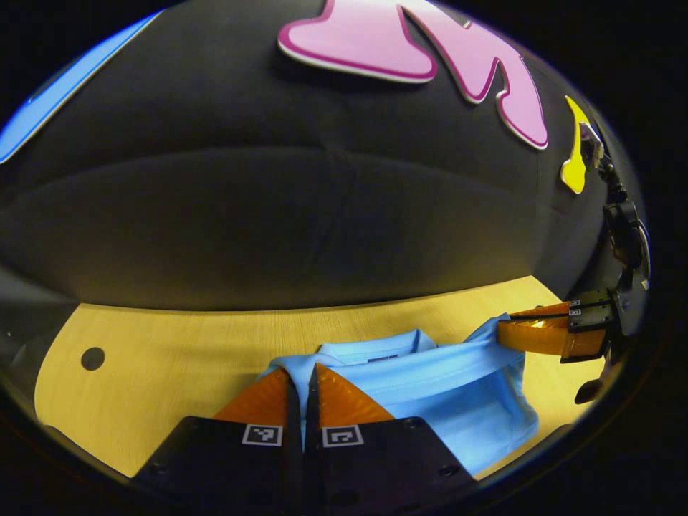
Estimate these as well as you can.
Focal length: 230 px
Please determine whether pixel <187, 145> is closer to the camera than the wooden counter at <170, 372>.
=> yes
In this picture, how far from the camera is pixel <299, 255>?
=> approximately 21.7 centimeters
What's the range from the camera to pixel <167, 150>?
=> approximately 10.1 centimeters
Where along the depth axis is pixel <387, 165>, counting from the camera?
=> approximately 16.0 centimeters
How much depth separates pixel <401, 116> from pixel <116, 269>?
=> approximately 3.1 centimeters
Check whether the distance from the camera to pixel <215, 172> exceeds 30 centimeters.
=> no
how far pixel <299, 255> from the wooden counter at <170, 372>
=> approximately 22.6 centimeters
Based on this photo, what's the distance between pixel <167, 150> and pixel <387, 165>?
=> approximately 15.8 centimeters
